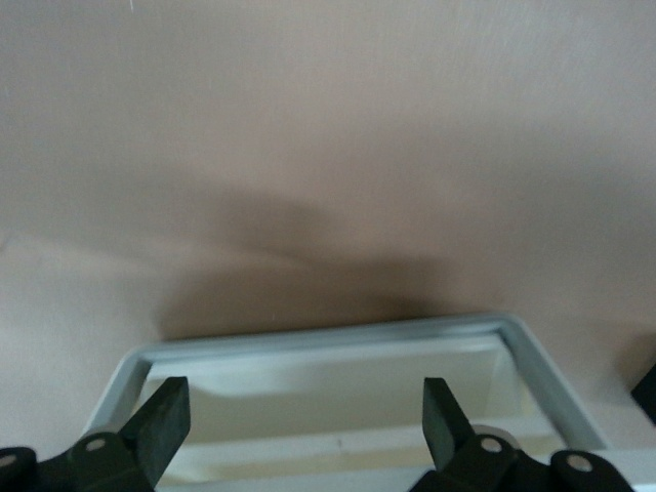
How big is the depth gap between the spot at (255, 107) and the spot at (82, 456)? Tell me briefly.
Roughly 4.5 inches farther from the camera.
